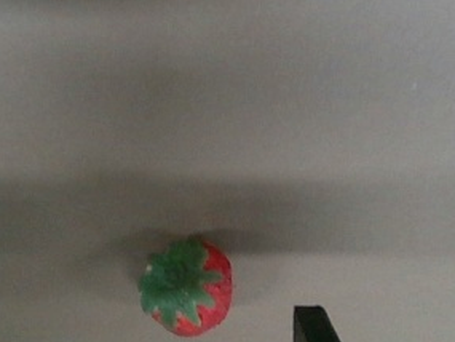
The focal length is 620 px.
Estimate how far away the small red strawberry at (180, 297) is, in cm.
20.2
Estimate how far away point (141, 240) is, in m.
0.223
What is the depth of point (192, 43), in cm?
19.4
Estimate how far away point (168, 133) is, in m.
0.206
